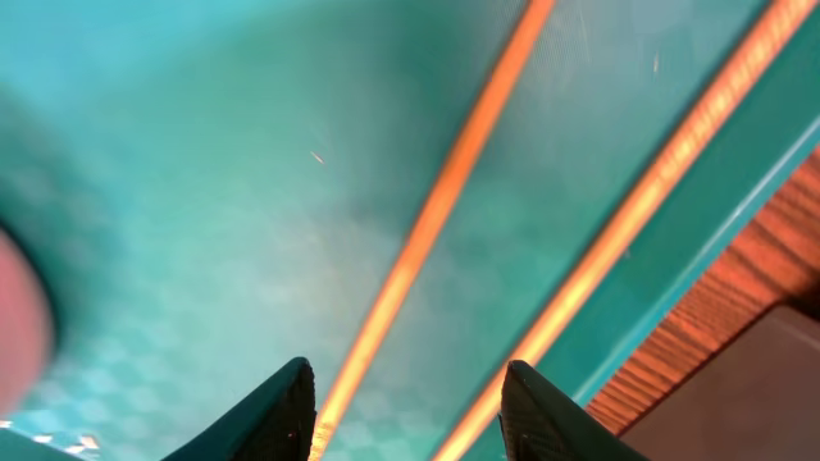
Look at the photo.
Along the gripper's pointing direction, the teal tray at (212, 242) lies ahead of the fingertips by 50 mm.
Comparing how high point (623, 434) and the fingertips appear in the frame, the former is lower.
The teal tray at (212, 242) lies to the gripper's left.
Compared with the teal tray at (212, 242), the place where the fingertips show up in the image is lower.
